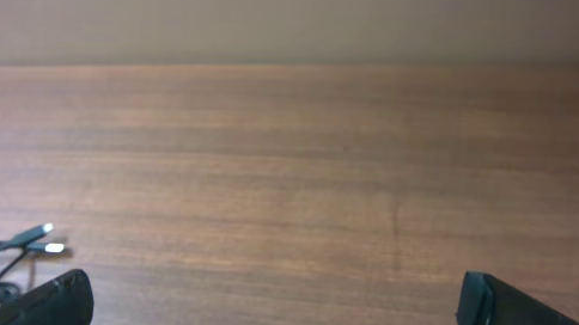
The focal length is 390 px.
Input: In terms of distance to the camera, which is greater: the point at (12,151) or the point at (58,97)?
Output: the point at (58,97)
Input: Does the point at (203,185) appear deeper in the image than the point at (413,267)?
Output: yes
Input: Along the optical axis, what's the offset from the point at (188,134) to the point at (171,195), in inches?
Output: approximately -3 in
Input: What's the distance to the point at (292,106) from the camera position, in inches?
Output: approximately 20 in
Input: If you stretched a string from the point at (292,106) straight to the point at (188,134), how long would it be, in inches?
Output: approximately 5 in
